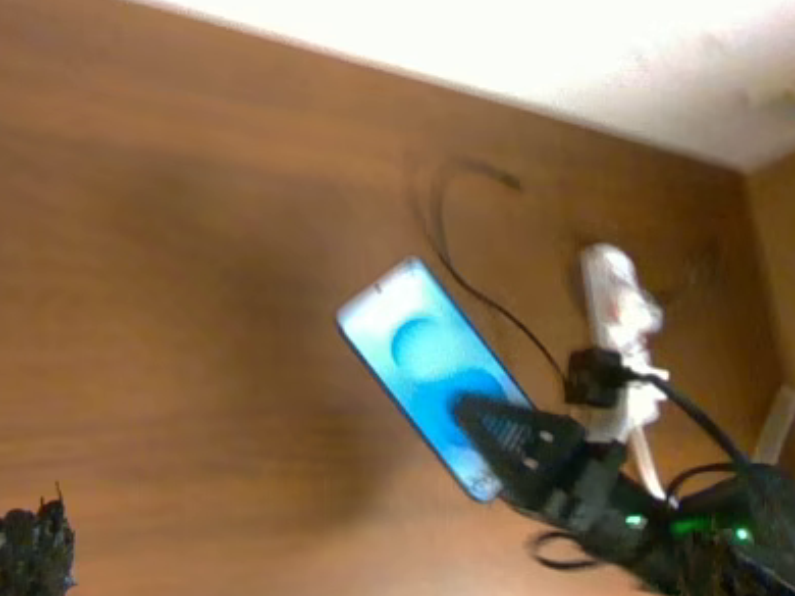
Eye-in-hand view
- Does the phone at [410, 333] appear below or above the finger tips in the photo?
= Above
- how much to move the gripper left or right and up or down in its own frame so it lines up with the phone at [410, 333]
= 1.3 centimetres right; 12.7 centimetres down
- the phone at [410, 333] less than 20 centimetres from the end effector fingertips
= No
